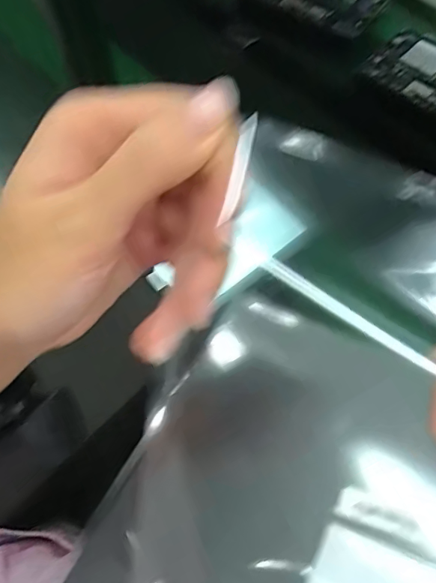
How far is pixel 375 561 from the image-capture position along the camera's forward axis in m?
0.159

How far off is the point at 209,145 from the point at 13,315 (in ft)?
0.253

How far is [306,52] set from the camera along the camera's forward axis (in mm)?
909

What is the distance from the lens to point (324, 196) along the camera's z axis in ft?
0.516

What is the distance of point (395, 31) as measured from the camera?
0.952 metres

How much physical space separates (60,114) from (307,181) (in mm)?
77

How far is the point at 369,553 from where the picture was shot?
6.32 inches

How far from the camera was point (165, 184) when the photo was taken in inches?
5.58

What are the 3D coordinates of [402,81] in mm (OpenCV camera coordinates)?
(331, -374, 864)

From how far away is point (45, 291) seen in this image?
0.476 ft

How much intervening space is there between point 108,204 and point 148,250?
0.040m

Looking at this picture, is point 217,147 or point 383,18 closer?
point 217,147

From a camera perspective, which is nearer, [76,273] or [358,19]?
[76,273]

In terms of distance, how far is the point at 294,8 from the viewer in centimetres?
99.1

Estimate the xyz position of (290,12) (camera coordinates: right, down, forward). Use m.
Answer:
(0.146, -0.555, 0.985)

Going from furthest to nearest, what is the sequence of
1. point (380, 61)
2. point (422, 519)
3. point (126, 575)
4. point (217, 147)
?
1. point (380, 61)
2. point (126, 575)
3. point (422, 519)
4. point (217, 147)

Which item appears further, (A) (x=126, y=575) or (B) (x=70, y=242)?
(A) (x=126, y=575)

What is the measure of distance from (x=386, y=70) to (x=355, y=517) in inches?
35.35

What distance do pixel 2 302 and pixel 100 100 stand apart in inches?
2.61

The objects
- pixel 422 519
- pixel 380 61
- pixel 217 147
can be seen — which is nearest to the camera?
pixel 217 147

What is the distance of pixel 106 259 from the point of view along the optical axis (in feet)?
0.486

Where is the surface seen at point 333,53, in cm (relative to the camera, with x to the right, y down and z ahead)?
(21.5, -43.7, 90.1)

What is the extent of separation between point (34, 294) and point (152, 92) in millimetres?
68
